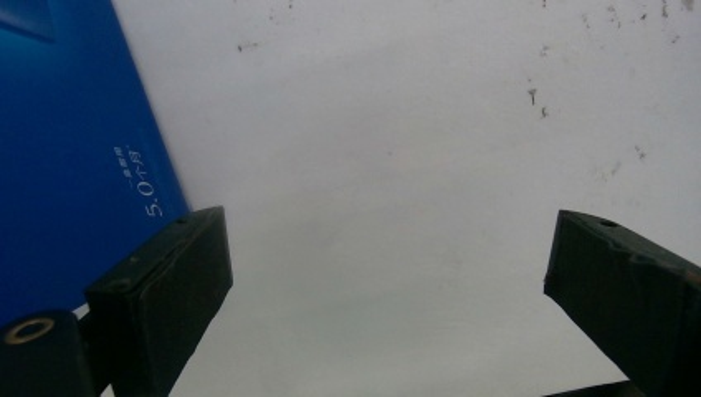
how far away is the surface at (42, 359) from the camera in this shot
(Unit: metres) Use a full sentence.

The z-distance from the camera to the surface at (42, 359) is 0.052 metres.

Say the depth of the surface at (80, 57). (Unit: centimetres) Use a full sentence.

The z-distance from the camera to the surface at (80, 57) is 14.4 centimetres.

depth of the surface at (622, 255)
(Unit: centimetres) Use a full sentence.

From where the picture was taken, the surface at (622, 255) is about 7.0 centimetres away.

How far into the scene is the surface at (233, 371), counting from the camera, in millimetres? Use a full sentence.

Measured from the camera, the surface at (233, 371) is 210 millimetres away.

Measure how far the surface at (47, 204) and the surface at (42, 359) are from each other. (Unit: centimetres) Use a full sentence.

The distance separating the surface at (47, 204) and the surface at (42, 359) is roughly 8.4 centimetres.

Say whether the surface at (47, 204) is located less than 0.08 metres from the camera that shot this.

no

